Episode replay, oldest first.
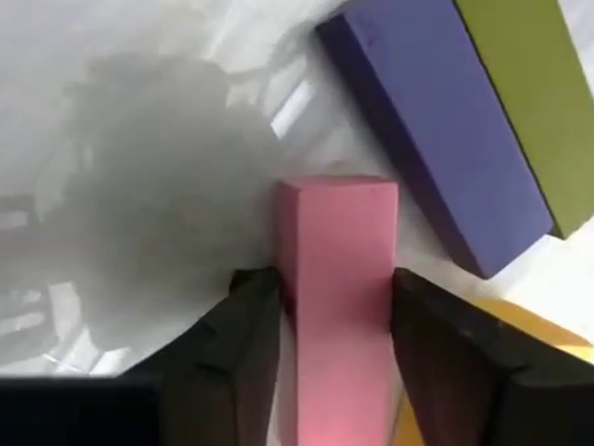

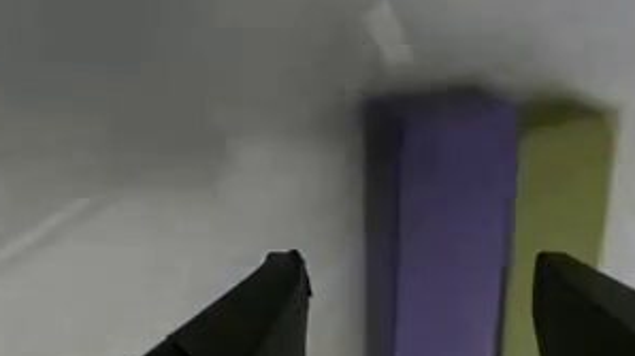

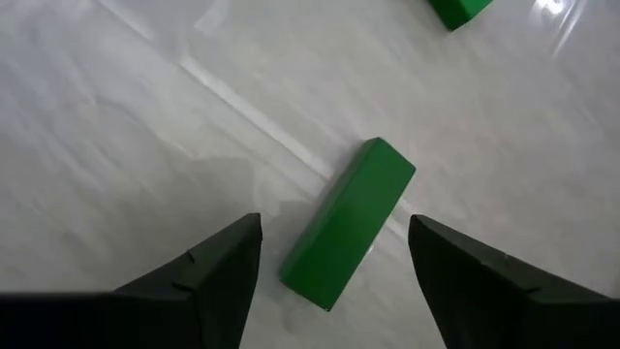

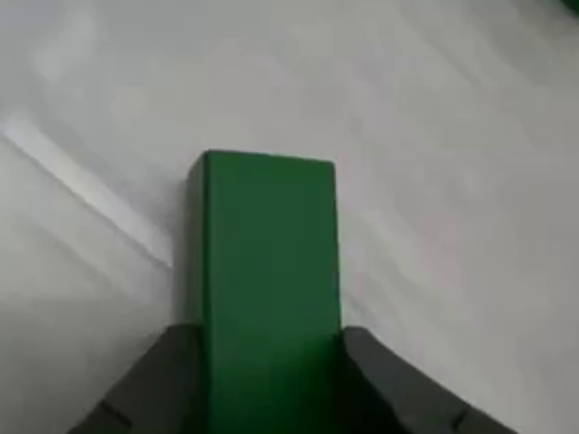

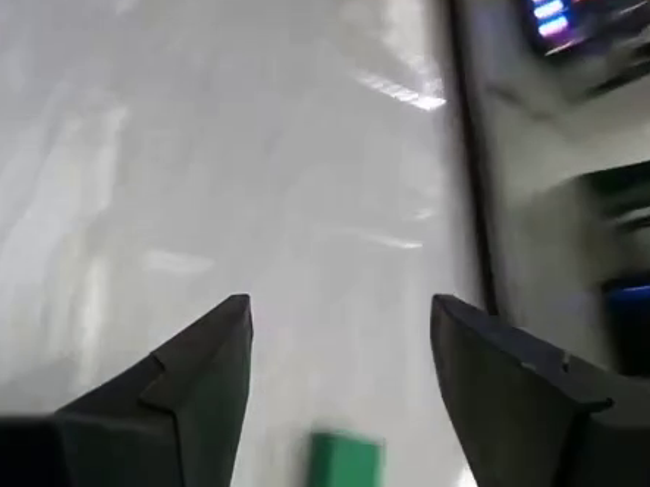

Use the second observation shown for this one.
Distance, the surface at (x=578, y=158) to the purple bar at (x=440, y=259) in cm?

About 3.5 cm

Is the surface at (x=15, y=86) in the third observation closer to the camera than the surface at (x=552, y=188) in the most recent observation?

Yes

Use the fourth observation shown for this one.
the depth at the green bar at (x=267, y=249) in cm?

About 10.4 cm

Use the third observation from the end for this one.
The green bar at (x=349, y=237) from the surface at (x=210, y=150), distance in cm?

About 6.9 cm

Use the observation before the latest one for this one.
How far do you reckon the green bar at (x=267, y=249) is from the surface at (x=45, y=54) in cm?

About 5.7 cm

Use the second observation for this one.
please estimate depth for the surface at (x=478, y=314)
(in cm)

About 14.2 cm

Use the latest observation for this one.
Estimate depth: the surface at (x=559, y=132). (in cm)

About 273.9 cm

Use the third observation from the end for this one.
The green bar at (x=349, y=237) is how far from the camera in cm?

About 13.4 cm

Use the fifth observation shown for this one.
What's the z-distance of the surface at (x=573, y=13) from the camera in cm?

About 277.7 cm

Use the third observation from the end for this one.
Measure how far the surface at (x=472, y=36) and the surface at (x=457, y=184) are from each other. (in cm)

About 8.1 cm

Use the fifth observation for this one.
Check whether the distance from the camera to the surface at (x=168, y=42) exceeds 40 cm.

No

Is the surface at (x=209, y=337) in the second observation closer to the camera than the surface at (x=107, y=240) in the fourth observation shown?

Yes

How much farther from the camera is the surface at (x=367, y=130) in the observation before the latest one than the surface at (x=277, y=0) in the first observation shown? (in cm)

4.4 cm

